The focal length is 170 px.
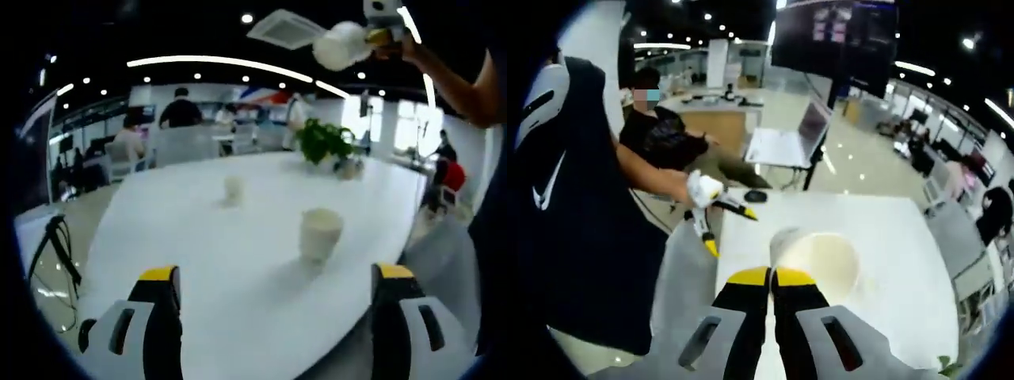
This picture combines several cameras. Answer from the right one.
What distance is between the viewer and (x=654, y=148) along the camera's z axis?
0.80 m

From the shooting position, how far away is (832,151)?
3120mm

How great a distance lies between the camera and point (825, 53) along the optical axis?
0.39 meters

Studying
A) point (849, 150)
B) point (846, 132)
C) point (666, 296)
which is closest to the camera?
point (666, 296)

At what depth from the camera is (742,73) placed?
4.84 meters

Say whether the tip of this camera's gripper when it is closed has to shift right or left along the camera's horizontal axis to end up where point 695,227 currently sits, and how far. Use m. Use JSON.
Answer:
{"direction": "left", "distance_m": 0.179}

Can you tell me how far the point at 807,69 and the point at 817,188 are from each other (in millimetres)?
1897

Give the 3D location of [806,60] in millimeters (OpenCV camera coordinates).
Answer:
(140, -495, 473)

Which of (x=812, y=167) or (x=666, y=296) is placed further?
(x=812, y=167)

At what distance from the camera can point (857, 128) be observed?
445.6 cm

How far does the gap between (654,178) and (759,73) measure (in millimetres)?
6162

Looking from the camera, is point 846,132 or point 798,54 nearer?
point 798,54

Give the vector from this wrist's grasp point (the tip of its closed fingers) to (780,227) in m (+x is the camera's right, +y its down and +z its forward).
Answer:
(0.031, 0.074, 0.492)

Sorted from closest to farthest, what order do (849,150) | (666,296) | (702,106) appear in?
(666,296) → (702,106) → (849,150)

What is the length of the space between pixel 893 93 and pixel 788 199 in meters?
5.29

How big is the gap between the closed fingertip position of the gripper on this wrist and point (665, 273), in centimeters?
34.8

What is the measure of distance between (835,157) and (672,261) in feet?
10.31

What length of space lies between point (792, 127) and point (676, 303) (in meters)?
3.56

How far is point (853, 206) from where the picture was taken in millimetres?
751

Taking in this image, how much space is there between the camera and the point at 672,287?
1.044ft

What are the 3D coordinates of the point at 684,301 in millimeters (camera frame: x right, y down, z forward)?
(-219, 284, 333)

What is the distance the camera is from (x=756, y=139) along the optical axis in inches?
31.48

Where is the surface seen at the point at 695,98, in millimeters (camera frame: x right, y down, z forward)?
(-1047, -1348, 1961)

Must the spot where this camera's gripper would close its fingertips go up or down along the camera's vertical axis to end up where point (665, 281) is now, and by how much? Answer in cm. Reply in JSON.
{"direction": "down", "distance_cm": 15.8}

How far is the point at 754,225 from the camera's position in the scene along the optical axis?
0.61m

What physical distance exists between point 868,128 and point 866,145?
119.8 centimetres

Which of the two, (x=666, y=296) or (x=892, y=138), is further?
(x=892, y=138)
